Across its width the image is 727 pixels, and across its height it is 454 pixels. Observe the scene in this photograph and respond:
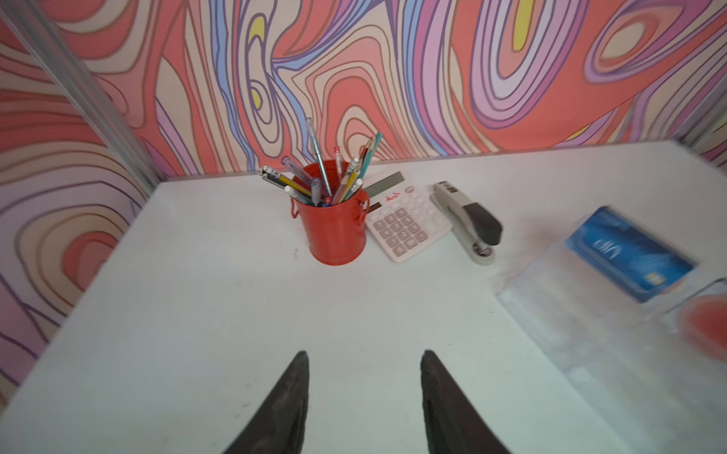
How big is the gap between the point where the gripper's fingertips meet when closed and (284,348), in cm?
25.6

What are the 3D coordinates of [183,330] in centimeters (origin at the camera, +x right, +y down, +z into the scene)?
(-23.8, 13.1, 33.0)

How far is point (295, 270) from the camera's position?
1.254 feet

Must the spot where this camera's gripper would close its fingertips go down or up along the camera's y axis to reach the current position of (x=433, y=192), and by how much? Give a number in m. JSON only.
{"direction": "up", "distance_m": 0.104}

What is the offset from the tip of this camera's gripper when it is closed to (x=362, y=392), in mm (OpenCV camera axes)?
(-3, 123, 184)

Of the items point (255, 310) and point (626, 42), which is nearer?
point (255, 310)

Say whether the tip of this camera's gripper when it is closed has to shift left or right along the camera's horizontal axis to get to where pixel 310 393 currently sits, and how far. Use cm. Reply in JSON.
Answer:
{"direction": "left", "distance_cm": 6.0}

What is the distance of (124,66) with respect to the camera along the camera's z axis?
0.429 metres

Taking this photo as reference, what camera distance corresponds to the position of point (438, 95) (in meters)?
0.495

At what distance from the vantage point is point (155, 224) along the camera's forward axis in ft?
1.500

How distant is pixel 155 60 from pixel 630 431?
0.781 metres

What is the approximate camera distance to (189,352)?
0.312m

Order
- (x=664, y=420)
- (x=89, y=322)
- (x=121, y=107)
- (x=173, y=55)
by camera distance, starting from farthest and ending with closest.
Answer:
1. (x=121, y=107)
2. (x=173, y=55)
3. (x=89, y=322)
4. (x=664, y=420)

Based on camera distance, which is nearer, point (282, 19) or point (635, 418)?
point (635, 418)

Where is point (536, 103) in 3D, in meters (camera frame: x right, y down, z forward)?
(0.351, -0.230, 0.520)

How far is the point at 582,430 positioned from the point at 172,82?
0.730 meters

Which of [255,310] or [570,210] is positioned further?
[570,210]

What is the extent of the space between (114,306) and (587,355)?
24.17 inches

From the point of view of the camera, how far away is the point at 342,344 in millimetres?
310

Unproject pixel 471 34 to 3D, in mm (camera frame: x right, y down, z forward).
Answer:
(181, -302, 432)

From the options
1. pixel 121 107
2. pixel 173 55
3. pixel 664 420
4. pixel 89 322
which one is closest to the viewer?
pixel 664 420

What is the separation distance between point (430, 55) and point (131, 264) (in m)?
0.597

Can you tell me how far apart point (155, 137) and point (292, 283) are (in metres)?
0.427

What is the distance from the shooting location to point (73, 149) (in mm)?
416

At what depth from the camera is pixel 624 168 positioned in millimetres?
501

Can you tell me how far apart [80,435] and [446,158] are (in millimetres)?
660

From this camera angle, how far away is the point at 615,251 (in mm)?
271
